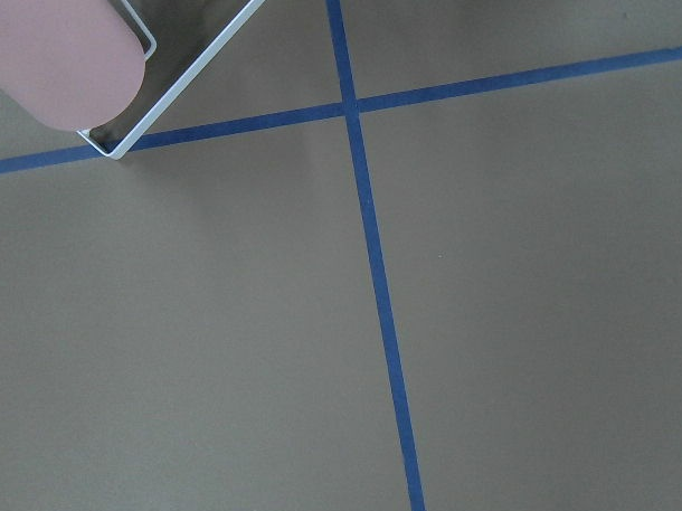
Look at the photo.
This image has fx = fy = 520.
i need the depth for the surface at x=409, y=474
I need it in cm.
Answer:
37 centimeters
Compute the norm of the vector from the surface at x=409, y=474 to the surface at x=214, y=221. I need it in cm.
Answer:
23 centimeters
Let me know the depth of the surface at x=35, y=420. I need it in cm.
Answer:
37 centimeters
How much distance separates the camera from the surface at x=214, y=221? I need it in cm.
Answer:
37 centimeters
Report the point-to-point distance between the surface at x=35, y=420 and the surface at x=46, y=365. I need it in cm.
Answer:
4 centimeters
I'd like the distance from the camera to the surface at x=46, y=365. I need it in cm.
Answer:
37 centimeters
